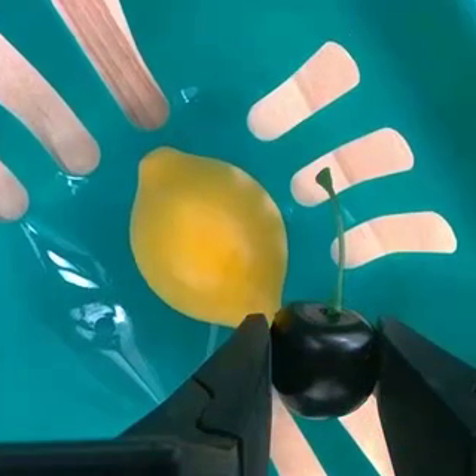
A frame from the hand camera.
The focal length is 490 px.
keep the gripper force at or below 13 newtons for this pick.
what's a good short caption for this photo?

a gripper holds a dark cherry over a teal surface with a lemon and some pale strips on it.

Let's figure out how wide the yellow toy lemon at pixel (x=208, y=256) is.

5.3 centimetres

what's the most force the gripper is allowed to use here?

it can use up to 13 newtons.

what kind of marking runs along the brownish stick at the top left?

it has streaky lines like wood grain running along its length.

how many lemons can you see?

just one

